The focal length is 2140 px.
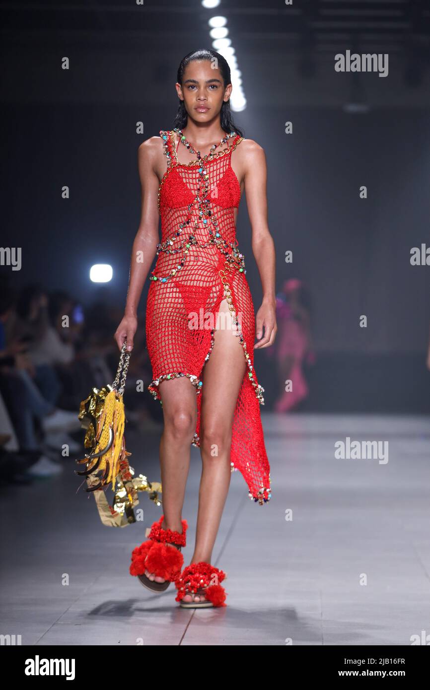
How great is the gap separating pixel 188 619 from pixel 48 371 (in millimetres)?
7127

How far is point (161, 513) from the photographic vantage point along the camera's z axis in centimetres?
887

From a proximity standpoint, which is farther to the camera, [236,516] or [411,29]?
[411,29]

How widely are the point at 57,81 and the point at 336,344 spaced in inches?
270

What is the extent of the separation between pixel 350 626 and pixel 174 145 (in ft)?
4.76

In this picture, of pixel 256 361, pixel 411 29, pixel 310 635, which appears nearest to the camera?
pixel 310 635

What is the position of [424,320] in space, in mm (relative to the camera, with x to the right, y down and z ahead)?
(2637, -303, 26984)

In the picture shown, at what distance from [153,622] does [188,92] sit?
4.67 feet

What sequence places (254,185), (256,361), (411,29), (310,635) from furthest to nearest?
1. (256,361)
2. (411,29)
3. (254,185)
4. (310,635)

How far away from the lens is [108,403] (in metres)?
5.49

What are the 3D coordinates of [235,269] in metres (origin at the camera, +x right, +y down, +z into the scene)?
(0.05, -0.20, 5.62)

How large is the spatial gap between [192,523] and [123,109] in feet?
49.1

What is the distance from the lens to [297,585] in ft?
19.7

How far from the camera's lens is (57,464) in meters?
12.0

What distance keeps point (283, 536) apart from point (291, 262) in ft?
63.6

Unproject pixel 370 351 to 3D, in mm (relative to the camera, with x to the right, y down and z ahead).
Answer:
(1964, 79, 27109)

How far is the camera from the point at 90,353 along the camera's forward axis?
15148 mm

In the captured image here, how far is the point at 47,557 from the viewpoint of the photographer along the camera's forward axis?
6926mm

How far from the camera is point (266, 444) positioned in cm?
1519

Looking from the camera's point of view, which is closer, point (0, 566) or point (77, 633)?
point (77, 633)

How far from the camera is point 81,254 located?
22312 millimetres

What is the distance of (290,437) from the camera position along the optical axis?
16.5m

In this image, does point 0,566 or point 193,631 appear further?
point 0,566
